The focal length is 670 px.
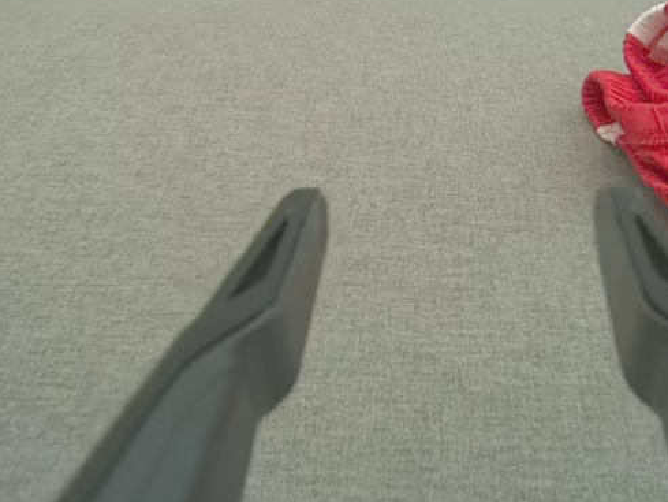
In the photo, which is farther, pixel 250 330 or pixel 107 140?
pixel 107 140

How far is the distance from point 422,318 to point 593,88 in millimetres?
144

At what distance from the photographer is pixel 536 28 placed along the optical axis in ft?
1.226

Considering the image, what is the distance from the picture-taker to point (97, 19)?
38.9 centimetres

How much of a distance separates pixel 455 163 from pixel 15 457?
185mm

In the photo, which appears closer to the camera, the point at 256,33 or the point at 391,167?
the point at 391,167

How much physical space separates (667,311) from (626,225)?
18 mm

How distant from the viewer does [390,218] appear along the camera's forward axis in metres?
0.264

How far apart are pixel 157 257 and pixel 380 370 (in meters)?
0.094

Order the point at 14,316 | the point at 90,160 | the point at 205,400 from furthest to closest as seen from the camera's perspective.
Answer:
the point at 90,160 → the point at 14,316 → the point at 205,400

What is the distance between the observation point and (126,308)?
245 millimetres

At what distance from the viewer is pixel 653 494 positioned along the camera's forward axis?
19.1 cm

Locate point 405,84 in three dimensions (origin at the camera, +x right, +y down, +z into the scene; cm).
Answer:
(3.5, -8.3, 32.9)

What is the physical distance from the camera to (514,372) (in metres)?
0.218

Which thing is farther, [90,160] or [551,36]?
[551,36]

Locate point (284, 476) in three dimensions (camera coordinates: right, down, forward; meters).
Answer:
(-0.013, 0.063, 0.205)

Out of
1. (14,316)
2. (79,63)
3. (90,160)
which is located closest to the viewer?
(14,316)

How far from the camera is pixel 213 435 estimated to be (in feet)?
0.249

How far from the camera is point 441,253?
252 millimetres

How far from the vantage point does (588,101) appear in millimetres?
298

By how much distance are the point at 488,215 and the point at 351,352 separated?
80 mm

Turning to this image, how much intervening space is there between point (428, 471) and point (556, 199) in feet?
0.409

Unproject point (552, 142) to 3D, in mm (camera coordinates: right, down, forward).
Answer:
(99, -48, 294)
